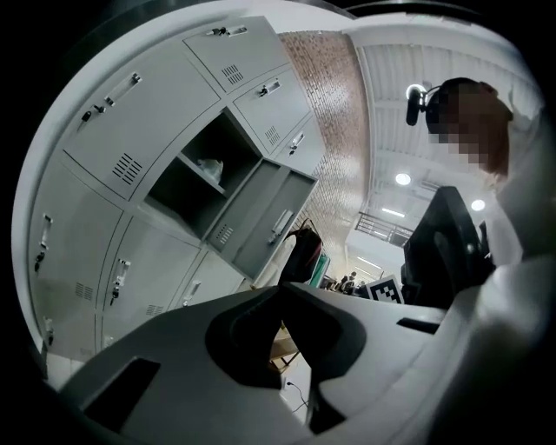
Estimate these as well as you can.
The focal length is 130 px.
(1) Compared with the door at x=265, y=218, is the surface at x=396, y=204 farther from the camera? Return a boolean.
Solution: true
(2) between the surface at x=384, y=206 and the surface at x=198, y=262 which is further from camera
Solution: Farther: the surface at x=384, y=206
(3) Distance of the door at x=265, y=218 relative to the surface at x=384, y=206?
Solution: It's about 6.01 m.
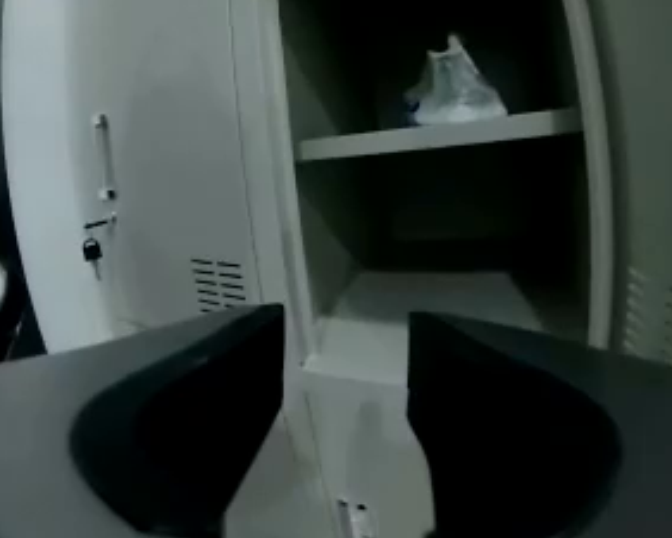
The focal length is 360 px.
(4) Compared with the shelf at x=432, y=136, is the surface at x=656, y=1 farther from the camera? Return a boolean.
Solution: false
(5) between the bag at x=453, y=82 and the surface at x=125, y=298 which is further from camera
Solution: Farther: the surface at x=125, y=298
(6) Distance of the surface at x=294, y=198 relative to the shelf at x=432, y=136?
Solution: It's about 0.13 m.
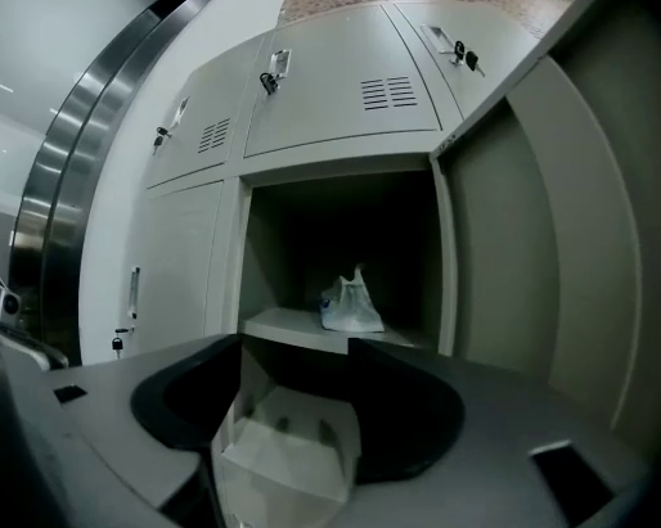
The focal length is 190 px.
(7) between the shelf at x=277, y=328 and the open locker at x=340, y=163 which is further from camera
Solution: Farther: the shelf
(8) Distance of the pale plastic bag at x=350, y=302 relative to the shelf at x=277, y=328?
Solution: It's about 0.11 m.
